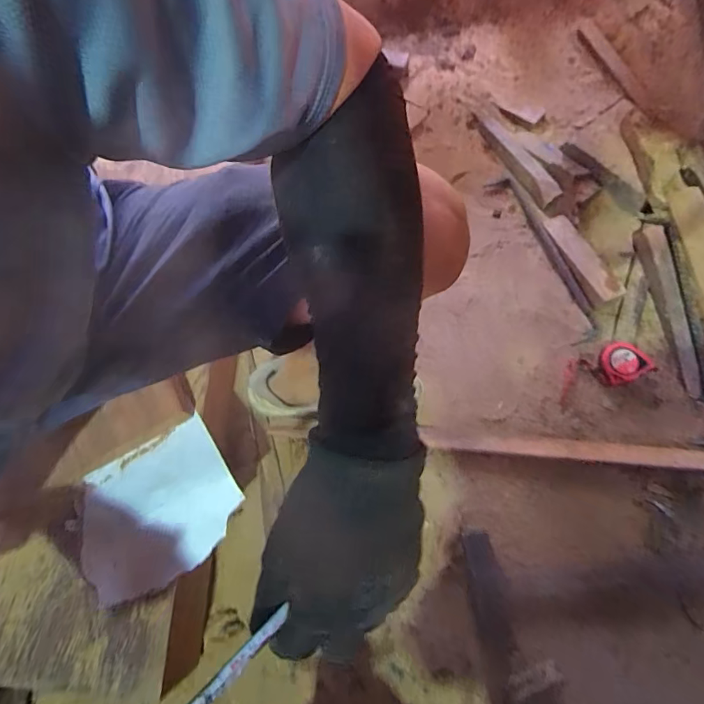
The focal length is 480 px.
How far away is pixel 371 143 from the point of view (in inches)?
10.79

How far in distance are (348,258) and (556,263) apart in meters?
0.70

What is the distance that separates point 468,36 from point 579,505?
987 millimetres

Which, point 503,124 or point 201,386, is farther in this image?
point 503,124

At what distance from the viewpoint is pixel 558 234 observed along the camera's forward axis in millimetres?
879

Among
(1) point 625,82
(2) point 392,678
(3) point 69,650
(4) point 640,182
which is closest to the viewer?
(3) point 69,650

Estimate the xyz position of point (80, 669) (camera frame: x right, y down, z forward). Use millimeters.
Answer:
(-291, 338, 512)

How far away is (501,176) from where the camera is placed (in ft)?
3.00

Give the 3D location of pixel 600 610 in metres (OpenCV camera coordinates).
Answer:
(0.357, 0.370, 0.700)

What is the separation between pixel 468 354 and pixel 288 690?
1.825 feet

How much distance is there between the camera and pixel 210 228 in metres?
0.38

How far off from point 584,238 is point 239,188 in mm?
721

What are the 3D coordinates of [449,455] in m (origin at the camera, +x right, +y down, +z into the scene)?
(0.153, 0.162, 0.760)

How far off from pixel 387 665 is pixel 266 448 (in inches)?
13.48

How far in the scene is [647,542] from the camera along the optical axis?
0.73 metres

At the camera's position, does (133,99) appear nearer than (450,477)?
Yes

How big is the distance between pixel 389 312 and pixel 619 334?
69.8cm

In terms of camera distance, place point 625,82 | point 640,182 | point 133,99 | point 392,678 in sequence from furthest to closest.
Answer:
point 625,82
point 640,182
point 392,678
point 133,99

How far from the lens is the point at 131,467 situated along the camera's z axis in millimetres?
580

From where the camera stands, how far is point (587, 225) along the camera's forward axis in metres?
0.90

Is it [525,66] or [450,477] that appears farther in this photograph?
[525,66]

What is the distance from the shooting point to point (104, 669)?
512 millimetres

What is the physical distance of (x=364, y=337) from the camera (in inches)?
11.13
